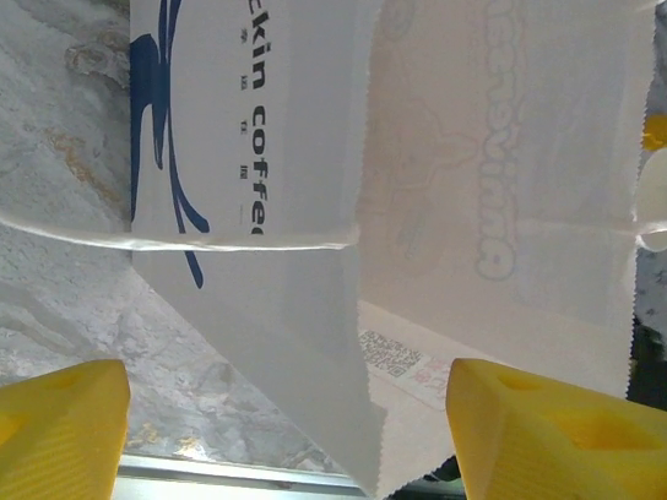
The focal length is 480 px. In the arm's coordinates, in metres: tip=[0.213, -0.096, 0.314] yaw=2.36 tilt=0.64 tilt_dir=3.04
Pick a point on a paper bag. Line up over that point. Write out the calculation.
Paper bag: pixel (510, 64)
Going straight down, the gripper lands at: (84, 234)
Offset right in the picture: about 0.162 m
Offset up in the picture: about 0.093 m
Picture right, in the arm's axes = (cos(yaw), sin(yaw)) = (cos(2.36), sin(2.36)) = (-0.710, 0.704)
Picture up, in the arm's axes = (-sin(yaw), cos(yaw)) = (-0.704, -0.710)
Move = offset right * picture right + offset up * picture up = 0.162 * (-0.710, 0.704) + 0.093 * (-0.704, -0.710) = (-0.180, 0.048) m
Goal = tip + move = (0.213, -0.096) + (-0.180, 0.048) = (0.033, -0.048) m
Length of the move = sqrt((-0.180)^2 + 0.048^2) = 0.186 m
Lined up to begin with (within 0.02 m)? 0.186 >= 0.02, so no
